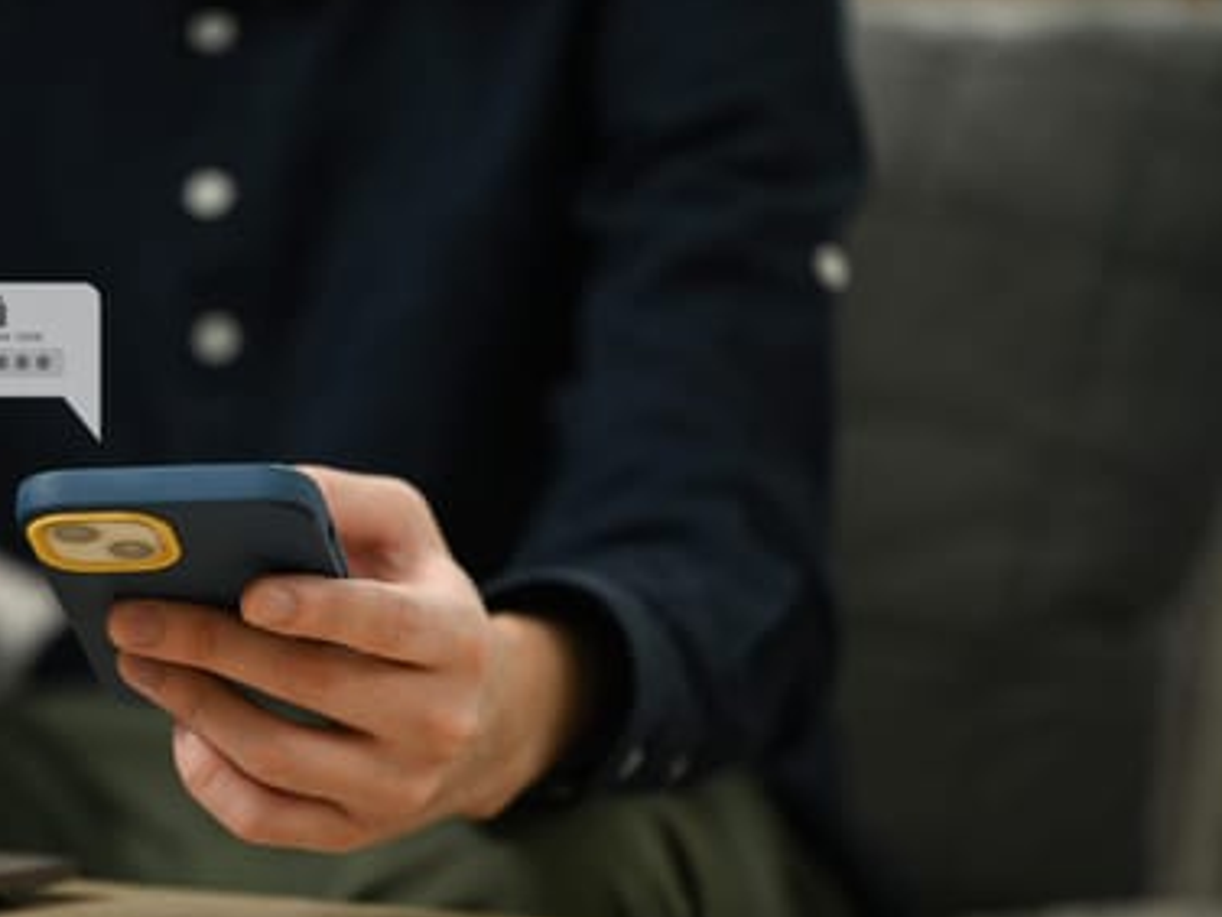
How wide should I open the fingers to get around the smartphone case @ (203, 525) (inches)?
Close to 2.9in.

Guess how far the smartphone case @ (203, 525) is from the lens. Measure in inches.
35.9in or so.

